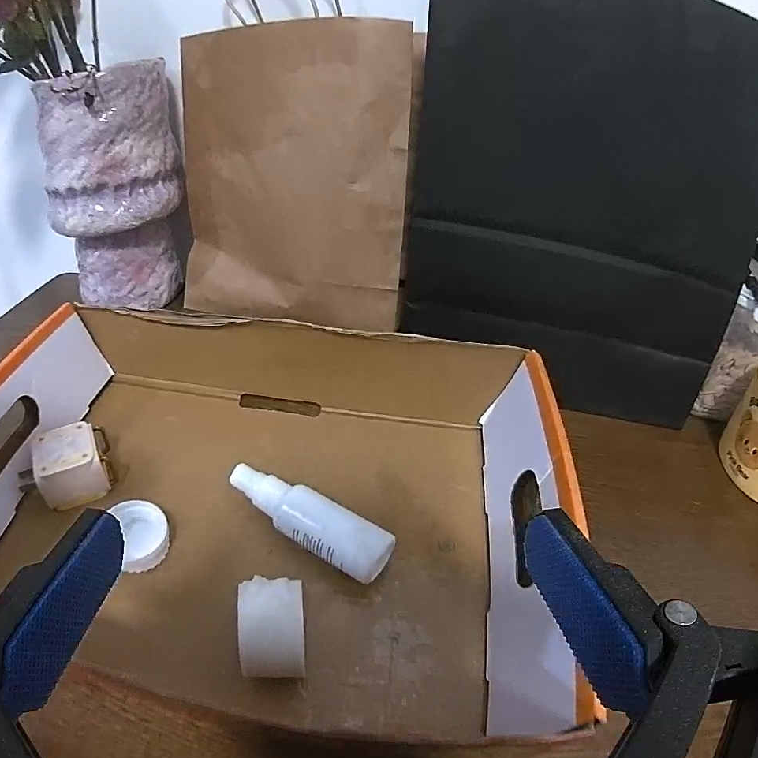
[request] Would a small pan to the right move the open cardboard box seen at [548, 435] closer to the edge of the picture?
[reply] no
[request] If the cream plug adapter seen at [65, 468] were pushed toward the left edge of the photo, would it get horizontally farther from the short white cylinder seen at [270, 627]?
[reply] yes
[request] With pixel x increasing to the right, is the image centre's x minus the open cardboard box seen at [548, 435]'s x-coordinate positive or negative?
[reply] negative
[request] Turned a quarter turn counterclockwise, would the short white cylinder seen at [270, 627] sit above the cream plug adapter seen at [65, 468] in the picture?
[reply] yes
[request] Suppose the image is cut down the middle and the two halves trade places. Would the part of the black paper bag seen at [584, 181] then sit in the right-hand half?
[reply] no
